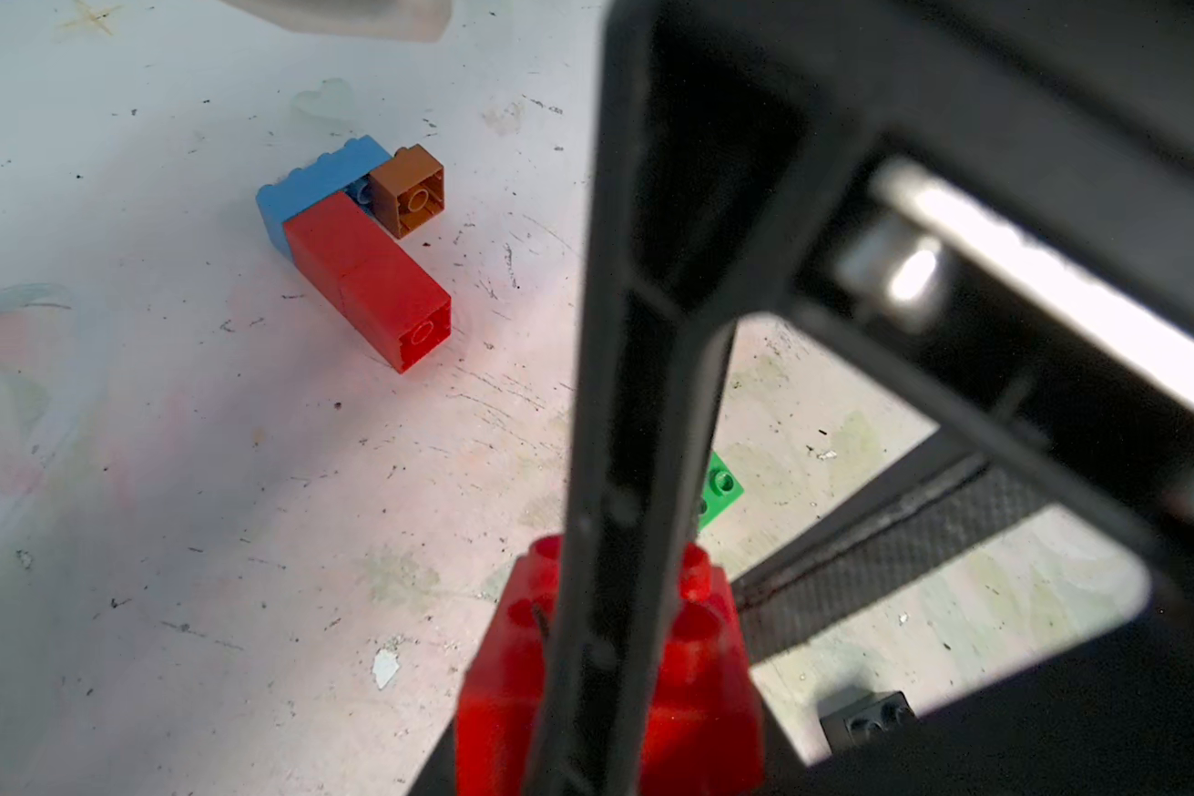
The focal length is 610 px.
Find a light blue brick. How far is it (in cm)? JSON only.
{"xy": [341, 169], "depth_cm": 29.2}
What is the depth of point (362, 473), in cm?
26.2
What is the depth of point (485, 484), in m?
0.271
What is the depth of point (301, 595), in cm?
23.7
